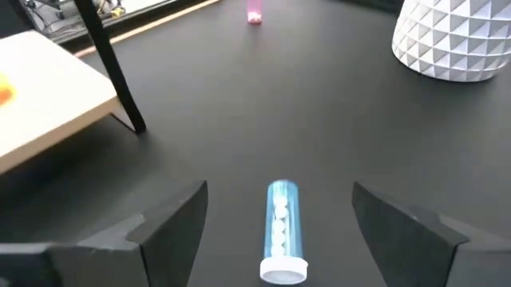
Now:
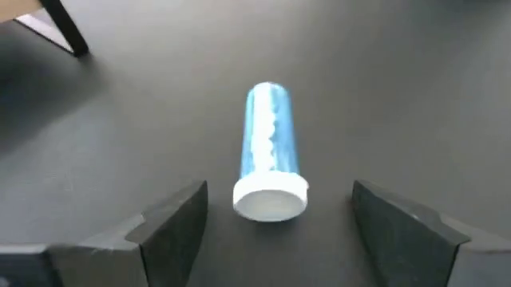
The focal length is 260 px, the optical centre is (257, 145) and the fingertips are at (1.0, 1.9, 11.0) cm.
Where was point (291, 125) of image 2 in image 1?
[298, 217]
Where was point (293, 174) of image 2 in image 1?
[299, 258]
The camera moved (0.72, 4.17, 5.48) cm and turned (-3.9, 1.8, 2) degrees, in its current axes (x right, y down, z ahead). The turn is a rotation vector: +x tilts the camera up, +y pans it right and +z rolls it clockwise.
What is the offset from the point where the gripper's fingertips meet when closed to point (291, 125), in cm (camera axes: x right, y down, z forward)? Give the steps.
Same point in image 1: (298, 217)
Lens distortion: small
Corrected for the turn = (298, 217) rotated by (3.9, -1.8, -2) degrees = (291, 197)
Disparity in y = 197 − 125 = 72 px
Pixels from centre = 197 − 145 = 52 px
Depth = (focal length × move down − pixels from centre × move ahead) / disparity = (260 × 4.17 − 52 × 5.48) / 72 = (1084.2 − 284.96) / 72 = 799.24 / 72 = 11.1 cm
Right of the camera = (x − centre x) × depth / focal length = (291 − 257) × 11.1 / 260 = 1.5 cm
Down from the camera = (y − centre y) × depth / focal length = (125 − 145) × 11.1 / 260 = -0.9 cm
From the fingertips = (right, down, depth) − fingertips = (1.5, -0.9, 11.1) − (1.0, 1.9, 11.0) = (0.5, -2.8, 0.1) cm
Would the fingertips close on that exact spot? no
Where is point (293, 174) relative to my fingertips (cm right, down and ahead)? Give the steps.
Same point in image 1: (299, 258)
Lens distortion: small
Corrected for the turn = (299, 258) rotated by (3.9, -1.8, -2) degrees = (293, 236)
Disparity in y = 236 − 174 = 62 px
Pixels from centre = 236 − 145 = 91 px
Depth = (focal length × move down − pixels from centre × move ahead) / disparity = (260 × 4.17 − 91 × 5.48) / 62 = (1084.2 − 498.68) / 62 = 585.52 / 62 = 9.4 cm
Right of the camera = (x − centre x) × depth / focal length = (293 − 257) × 9.4 / 260 = 1.3 cm
Down from the camera = (y − centre y) × depth / focal length = (174 − 145) × 9.4 / 260 = 1.0 cm
From the fingertips = (right, down, depth) − fingertips = (1.3, 1.0, 9.4) − (1.0, 1.9, 11.0) = (0.3, -0.9, -1.6) cm
Would the fingertips close on that exact spot? maybe
